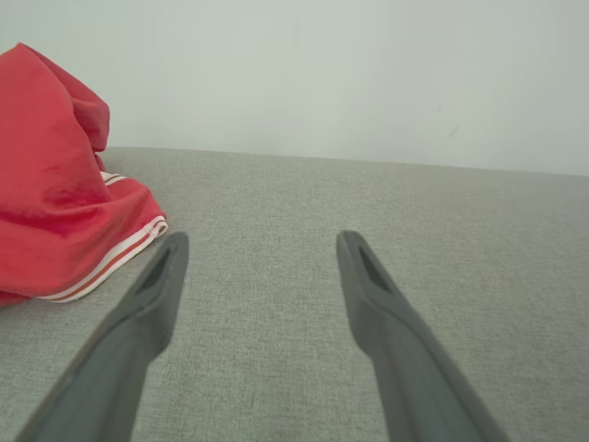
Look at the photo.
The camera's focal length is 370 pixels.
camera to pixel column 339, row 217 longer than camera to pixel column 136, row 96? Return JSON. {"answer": false}
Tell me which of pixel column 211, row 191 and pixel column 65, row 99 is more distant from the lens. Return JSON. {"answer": "pixel column 211, row 191"}
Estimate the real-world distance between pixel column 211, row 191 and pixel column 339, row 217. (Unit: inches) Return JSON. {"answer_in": 5.1}
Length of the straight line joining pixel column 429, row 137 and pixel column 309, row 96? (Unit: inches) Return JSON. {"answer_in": 8.5}
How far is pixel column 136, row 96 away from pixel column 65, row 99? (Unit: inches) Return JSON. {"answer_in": 15.9}
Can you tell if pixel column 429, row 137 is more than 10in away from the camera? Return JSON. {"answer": true}
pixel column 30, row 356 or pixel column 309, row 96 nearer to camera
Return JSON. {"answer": "pixel column 30, row 356"}
